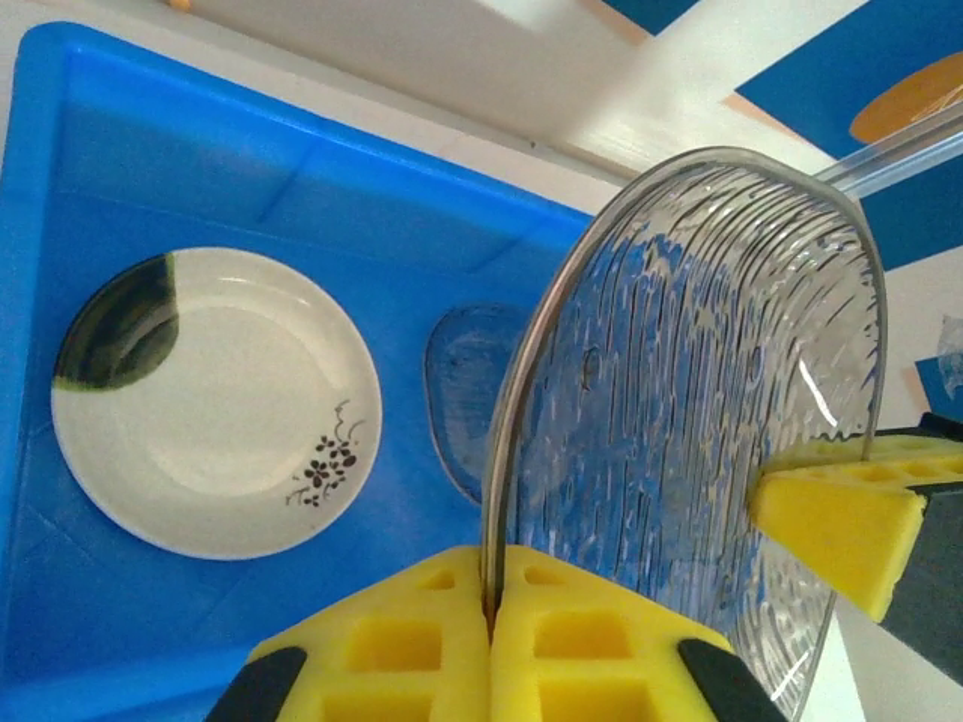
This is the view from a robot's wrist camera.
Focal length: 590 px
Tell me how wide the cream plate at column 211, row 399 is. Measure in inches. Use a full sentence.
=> The span of the cream plate at column 211, row 399 from edge to edge is 5.9 in.
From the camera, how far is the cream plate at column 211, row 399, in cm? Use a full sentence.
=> In camera coordinates, the cream plate at column 211, row 399 has a depth of 28.4 cm.
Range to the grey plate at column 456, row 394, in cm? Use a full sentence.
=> The grey plate at column 456, row 394 is at a depth of 37.5 cm.
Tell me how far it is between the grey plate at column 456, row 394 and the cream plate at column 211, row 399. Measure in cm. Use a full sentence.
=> The distance separating the grey plate at column 456, row 394 and the cream plate at column 211, row 399 is roughly 14.6 cm.
